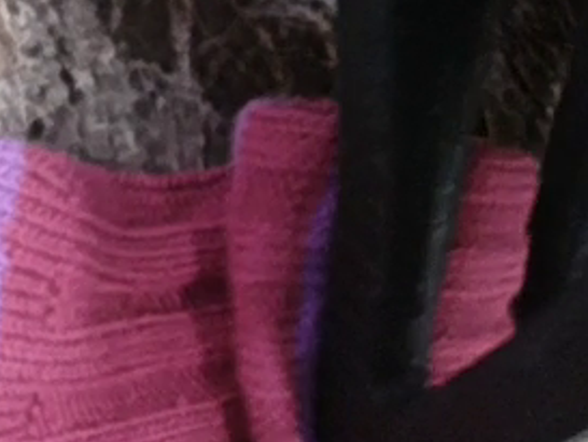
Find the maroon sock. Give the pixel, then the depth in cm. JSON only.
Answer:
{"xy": [65, 365], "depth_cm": 7.2}

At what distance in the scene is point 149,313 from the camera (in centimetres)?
8.0

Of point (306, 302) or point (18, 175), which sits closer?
point (18, 175)

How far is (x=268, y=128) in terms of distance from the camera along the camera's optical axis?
8.7 centimetres

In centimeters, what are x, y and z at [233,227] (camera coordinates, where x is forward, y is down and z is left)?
(8.4, 0.1, 0.7)

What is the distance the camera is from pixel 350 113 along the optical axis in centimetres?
6.9

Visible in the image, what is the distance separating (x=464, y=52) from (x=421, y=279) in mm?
23

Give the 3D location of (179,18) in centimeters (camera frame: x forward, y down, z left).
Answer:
(8.6, -2.4, 1.4)

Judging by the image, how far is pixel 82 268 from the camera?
7.1 centimetres

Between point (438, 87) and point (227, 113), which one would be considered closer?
point (438, 87)

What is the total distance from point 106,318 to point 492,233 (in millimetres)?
52

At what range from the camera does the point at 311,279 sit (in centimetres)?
8.7

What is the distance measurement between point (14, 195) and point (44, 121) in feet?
0.061

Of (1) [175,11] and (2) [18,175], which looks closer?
(2) [18,175]

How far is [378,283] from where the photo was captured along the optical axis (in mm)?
72

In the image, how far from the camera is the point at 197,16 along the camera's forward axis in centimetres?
8.7

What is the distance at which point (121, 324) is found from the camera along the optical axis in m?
0.077

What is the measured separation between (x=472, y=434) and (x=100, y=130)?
5.2 cm
